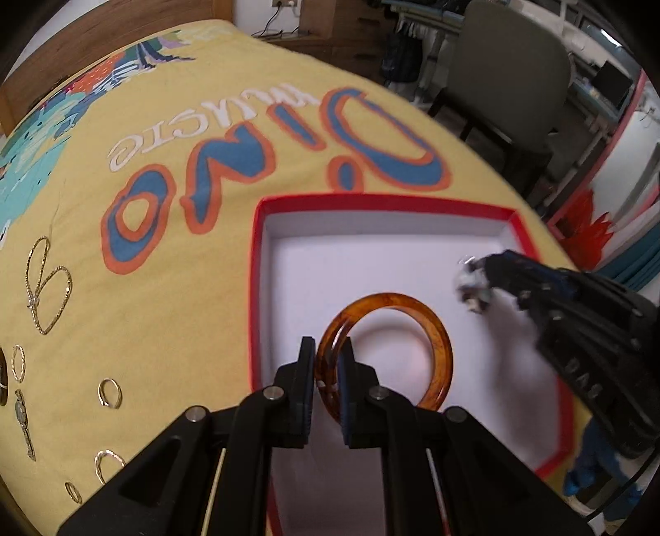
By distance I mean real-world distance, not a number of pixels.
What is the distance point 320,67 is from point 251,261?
0.490 m

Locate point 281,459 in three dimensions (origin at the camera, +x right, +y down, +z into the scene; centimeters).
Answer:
(-2.5, 10.0, 11.2)

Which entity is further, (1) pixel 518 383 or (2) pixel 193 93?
(2) pixel 193 93

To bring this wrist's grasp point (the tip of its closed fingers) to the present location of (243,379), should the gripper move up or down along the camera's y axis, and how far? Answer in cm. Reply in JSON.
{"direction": "down", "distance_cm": 2.4}

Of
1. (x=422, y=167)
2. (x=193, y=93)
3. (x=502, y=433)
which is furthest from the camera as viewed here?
(x=193, y=93)

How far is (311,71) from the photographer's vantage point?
13.99 inches

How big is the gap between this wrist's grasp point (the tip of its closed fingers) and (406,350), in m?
0.054

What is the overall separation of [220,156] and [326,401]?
21.5 centimetres

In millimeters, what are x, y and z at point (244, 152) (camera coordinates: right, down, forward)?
(-75, -115, 203)

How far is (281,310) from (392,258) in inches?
3.35

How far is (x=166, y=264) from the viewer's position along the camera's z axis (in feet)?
0.512

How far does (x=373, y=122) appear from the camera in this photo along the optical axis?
0.260 meters

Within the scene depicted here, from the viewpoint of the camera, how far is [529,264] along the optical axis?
10.7 centimetres

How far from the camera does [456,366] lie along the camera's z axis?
5.78 inches

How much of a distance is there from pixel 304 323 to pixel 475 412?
0.133m

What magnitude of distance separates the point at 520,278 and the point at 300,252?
5.49 inches

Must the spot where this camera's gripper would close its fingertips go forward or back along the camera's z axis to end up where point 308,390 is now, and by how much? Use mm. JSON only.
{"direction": "back", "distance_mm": 46}

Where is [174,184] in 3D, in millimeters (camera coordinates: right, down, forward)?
(-136, -84, 186)

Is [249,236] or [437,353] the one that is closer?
[437,353]

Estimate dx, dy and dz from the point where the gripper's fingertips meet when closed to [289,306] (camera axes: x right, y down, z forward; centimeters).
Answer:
(-2.3, -1.7, 2.5)

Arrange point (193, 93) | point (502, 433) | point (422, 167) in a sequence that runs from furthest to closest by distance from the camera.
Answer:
point (193, 93) → point (422, 167) → point (502, 433)

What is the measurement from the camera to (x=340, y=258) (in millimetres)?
173

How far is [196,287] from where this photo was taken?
0.152 m

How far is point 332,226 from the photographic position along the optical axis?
168mm

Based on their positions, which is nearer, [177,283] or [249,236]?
[177,283]

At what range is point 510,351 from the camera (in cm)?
15.1

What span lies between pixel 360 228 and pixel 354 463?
15.3 cm
